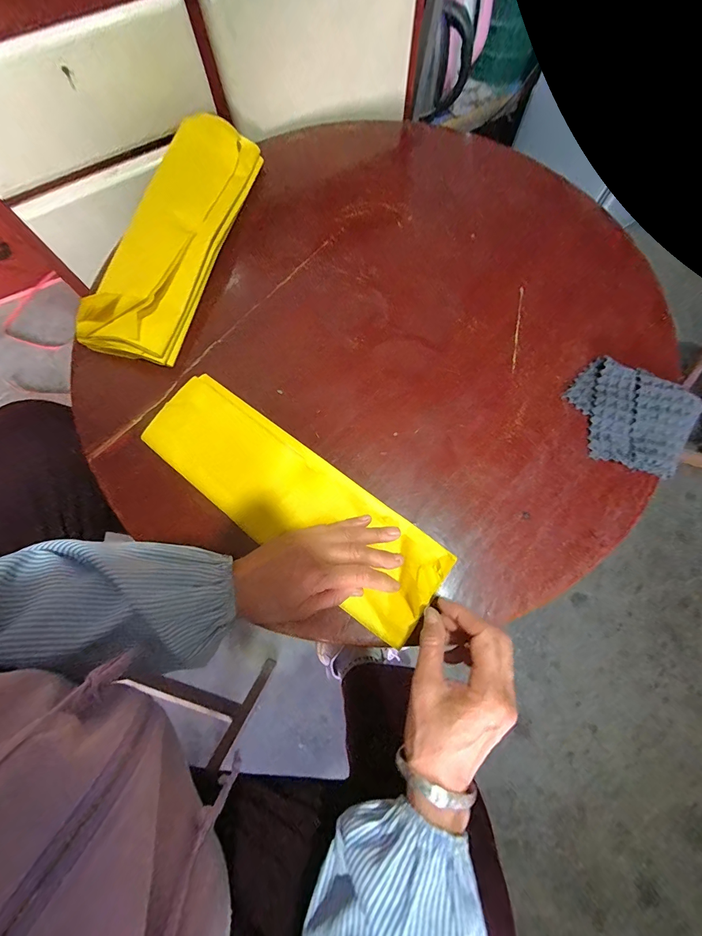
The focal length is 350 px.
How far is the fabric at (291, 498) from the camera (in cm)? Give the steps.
Opposite edges: (167, 401), (428, 605)
True span: about 34.8 cm
Span in pixels = sqrt((428 - 167)^2 + (605 - 401)^2) = 331 px
Depth = focal length * true span / span in pixels = 350 * 34.8 / 331 = 36.8 cm
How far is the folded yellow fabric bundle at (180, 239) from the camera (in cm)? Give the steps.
Opposite edges: (221, 118), (116, 355)
True span: about 33.4 cm
Span in pixels = sqrt((221 - 116)^2 + (355 - 118)^2) = 259 px
Depth = focal length * true span / span in pixels = 350 * 33.4 / 259 = 45.1 cm
